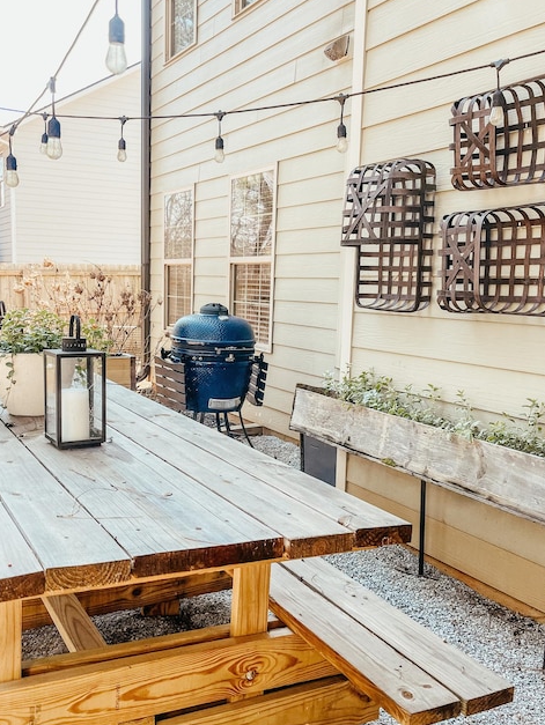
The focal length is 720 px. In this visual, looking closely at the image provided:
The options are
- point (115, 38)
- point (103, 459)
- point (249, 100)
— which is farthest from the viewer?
point (249, 100)

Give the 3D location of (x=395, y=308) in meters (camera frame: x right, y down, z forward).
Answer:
(0.58, -0.26, 3.43)

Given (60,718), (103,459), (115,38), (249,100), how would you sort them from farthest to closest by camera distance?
(249,100)
(115,38)
(103,459)
(60,718)

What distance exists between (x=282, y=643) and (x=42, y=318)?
1.47 metres

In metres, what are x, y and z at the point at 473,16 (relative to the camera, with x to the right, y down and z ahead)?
(0.83, -1.42, 3.02)

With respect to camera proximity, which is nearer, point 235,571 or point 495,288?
point 235,571

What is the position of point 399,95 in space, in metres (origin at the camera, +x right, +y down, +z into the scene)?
(0.61, -1.27, 3.49)

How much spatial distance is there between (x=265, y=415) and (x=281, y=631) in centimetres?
376

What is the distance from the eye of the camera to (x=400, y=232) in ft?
11.2

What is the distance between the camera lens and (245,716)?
1751 mm

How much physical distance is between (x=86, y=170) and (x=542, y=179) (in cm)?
1092

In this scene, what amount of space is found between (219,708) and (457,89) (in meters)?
2.60

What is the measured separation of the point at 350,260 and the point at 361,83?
897 mm

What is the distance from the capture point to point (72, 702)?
5.09ft

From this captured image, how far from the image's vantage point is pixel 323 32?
4.58 metres

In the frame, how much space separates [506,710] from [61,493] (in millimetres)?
1519

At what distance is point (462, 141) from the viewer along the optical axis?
291 centimetres

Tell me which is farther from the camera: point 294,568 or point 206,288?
point 206,288

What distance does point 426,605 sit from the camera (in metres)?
2.90

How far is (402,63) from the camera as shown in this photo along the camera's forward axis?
3462 mm

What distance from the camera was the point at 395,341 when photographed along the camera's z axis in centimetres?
355

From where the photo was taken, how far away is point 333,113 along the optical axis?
4.43 metres

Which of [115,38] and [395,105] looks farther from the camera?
[395,105]
